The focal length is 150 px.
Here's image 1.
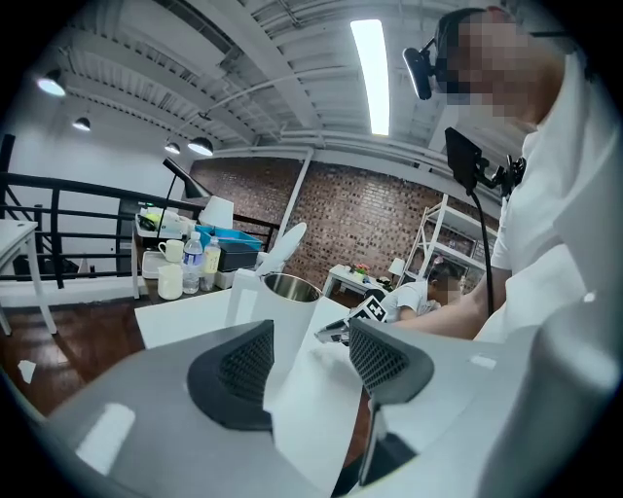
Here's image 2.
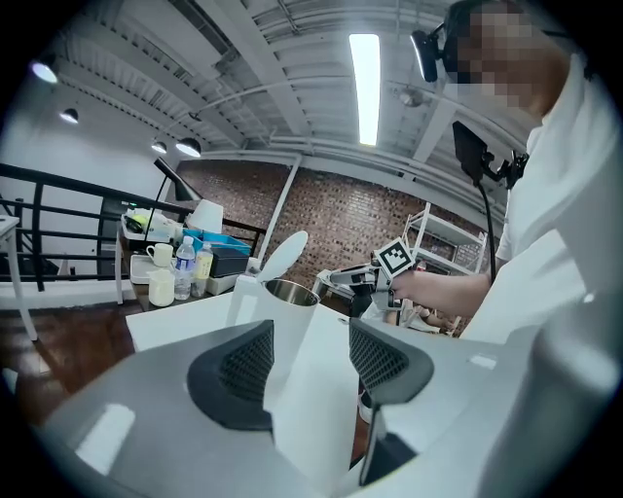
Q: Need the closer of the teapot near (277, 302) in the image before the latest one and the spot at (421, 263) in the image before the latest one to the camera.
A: teapot near (277, 302) in the image before the latest one
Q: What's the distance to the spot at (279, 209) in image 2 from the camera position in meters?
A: 2.62
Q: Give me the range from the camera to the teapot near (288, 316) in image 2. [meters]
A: 0.28
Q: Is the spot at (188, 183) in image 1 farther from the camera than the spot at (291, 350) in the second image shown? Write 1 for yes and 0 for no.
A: 1
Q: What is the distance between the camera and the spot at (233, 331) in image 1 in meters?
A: 0.07
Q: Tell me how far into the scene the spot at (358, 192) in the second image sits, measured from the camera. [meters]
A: 2.40
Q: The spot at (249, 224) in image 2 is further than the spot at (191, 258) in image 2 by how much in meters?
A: 2.53
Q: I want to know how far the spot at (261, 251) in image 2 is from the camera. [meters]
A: 2.68
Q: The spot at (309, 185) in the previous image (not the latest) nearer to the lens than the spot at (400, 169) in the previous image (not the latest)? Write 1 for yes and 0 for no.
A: 0
